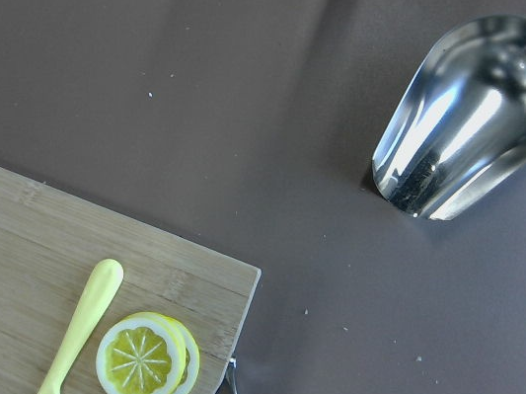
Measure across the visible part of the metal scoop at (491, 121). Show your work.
True size ≈ 9.5 cm
Endpoints: (431, 50), (525, 161)
Apparent size = √((525 − 431)² + (161 − 50)²) = 145 px
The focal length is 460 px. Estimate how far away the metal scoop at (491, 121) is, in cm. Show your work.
Depth = focal length × true size ÷ apparent size = 460 × 9.5 ÷ 145 = 30.1 cm
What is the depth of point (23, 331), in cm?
33.0
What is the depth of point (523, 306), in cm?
30.5
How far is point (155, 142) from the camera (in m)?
0.361
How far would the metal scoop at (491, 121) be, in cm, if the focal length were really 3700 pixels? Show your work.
Depth = focal length × true size ÷ apparent size = 3700 × 9.5 ÷ 145 = 242.4 cm
